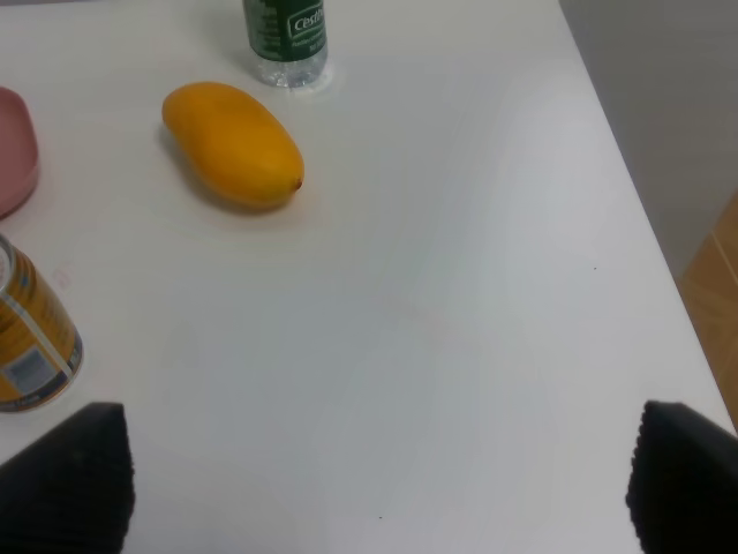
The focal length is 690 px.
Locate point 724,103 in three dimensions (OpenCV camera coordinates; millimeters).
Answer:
(434, -216, 851)

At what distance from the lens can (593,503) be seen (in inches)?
13.61

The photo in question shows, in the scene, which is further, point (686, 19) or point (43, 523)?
point (686, 19)

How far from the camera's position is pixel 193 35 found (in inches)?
23.41

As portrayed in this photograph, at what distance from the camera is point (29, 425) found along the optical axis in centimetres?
37.8

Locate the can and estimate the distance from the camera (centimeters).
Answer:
(30, 335), 34.8 centimeters

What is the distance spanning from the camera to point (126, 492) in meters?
0.12

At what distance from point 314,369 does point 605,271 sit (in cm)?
19.1

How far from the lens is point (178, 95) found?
476 mm

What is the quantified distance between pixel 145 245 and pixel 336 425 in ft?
0.60

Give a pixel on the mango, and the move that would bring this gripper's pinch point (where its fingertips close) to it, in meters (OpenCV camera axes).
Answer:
[233, 143], offset (-0.088, -0.117, 0.317)

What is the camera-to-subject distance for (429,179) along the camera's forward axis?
1.596 feet

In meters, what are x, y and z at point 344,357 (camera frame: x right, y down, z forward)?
(-0.013, 0.044, 0.401)

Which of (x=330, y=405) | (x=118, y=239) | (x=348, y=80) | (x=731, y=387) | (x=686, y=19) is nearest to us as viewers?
(x=330, y=405)

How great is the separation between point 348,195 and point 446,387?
0.16 meters

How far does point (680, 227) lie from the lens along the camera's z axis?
1081 mm

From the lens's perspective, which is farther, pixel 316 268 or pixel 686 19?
pixel 686 19

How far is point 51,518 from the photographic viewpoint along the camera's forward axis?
92 millimetres

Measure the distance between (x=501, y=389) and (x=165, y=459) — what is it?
0.18m

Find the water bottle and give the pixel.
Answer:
(286, 39)
